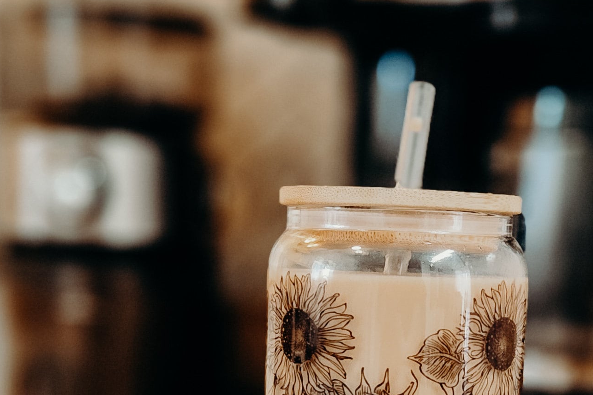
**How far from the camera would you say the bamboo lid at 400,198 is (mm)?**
Roughly 436 millimetres

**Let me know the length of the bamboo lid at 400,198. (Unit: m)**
Roughly 0.063 metres

